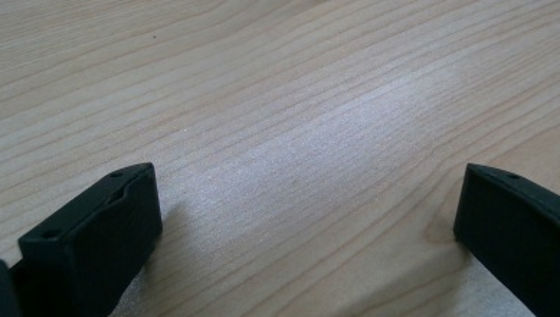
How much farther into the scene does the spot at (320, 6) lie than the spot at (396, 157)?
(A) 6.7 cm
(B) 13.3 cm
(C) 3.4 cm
C
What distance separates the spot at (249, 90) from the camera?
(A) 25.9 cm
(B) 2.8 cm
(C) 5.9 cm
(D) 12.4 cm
D
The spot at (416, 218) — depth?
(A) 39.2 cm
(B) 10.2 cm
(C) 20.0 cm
B
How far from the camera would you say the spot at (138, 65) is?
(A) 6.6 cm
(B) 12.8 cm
B
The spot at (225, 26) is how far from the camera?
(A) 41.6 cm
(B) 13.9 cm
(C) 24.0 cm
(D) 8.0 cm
B
